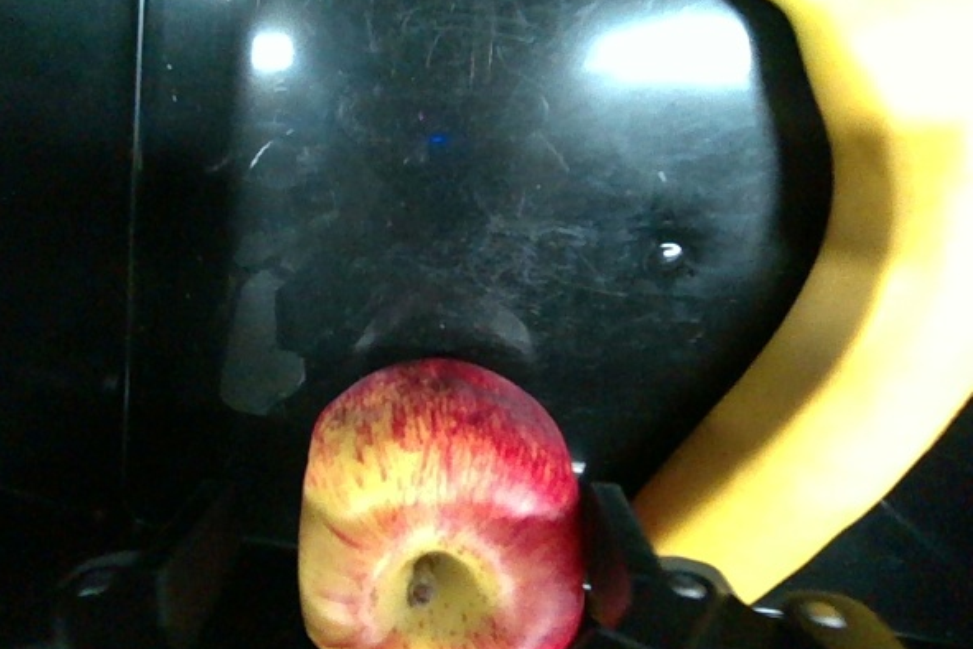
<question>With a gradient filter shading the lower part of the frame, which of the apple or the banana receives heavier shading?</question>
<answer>The apple.</answer>
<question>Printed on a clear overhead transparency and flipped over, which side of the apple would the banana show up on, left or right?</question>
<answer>Left.</answer>
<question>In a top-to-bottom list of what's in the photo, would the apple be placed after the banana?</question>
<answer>Yes.</answer>
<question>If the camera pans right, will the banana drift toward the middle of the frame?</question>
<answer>Yes.</answer>
